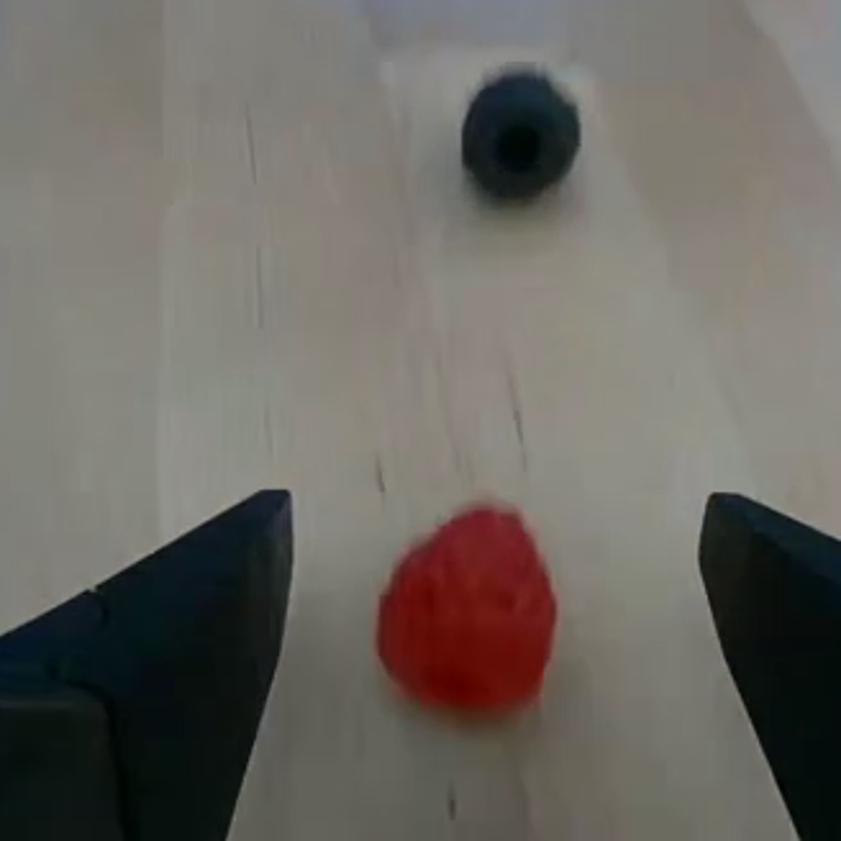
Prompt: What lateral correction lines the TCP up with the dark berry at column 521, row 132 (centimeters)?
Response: right 0.8 centimetres

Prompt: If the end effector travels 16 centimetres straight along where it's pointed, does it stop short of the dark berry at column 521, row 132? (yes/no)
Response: no

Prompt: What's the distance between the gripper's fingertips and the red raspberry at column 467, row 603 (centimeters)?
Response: approx. 1.0 centimetres

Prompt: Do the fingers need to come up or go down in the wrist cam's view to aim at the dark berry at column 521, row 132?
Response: up

